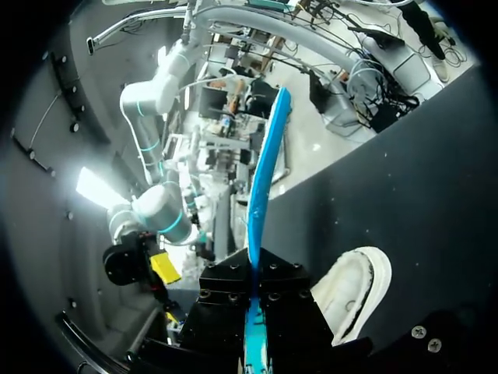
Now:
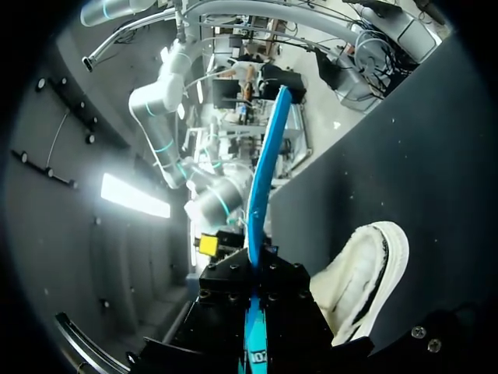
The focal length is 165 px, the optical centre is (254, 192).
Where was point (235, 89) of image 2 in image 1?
[222, 101]
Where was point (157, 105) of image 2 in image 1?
[148, 105]
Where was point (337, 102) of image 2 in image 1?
[322, 125]
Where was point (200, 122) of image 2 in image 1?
[182, 129]
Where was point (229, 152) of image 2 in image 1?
[207, 163]
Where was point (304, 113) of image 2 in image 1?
[286, 132]
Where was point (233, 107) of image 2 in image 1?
[217, 119]
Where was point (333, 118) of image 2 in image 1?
[314, 141]
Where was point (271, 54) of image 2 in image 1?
[264, 70]
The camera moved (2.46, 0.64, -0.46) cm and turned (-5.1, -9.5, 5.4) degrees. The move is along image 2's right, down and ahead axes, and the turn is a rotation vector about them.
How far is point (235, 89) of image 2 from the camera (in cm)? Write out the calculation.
Same point in image 1: (222, 101)
Lens distortion: too large to triangulate
Depth by eye ≈ 191.0 cm
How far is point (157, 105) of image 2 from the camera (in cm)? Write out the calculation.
Same point in image 1: (148, 105)
Lens distortion: too large to triangulate
Depth by eye ≈ 39.8 cm
